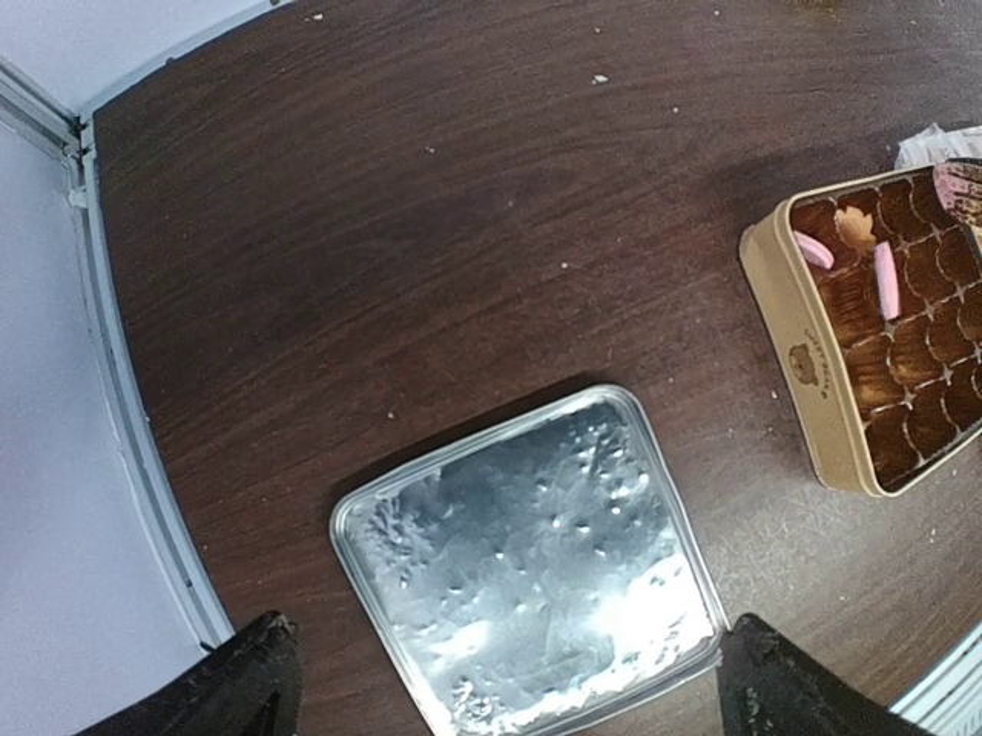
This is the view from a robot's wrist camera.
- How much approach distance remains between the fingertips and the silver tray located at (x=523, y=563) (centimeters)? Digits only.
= 14.7
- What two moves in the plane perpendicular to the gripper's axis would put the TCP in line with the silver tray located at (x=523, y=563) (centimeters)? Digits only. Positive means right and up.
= [0.8, -11.8]
